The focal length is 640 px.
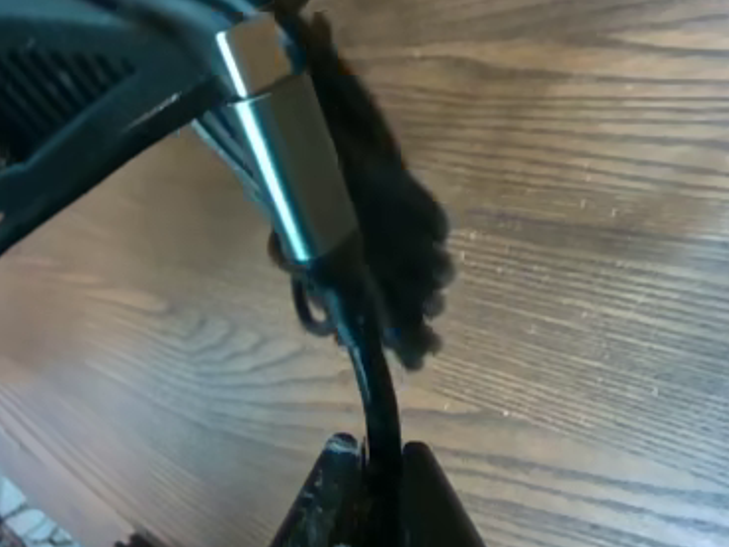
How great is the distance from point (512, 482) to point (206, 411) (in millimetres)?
236

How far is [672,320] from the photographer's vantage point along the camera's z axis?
0.232m

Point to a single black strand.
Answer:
(360, 350)

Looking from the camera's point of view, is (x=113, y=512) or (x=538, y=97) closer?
(x=538, y=97)

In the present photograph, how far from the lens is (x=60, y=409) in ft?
2.022

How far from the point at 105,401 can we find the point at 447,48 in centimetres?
42.5

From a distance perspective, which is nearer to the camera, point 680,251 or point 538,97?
point 680,251

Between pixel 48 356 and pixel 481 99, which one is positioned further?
pixel 48 356

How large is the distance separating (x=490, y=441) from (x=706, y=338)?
0.357 ft

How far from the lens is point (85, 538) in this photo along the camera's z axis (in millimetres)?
613

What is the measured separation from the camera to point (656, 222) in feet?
0.756

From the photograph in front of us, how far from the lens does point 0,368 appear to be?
707mm

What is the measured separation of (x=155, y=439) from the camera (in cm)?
50.3

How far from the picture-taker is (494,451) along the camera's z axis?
0.964ft

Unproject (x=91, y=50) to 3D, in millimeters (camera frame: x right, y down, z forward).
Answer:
(-59, -48, 138)

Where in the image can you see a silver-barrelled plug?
[279,143]

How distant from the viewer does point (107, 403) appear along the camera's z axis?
549 millimetres

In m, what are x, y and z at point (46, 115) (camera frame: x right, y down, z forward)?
(-0.078, -0.039, 0.159)

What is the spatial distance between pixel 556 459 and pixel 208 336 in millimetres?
249
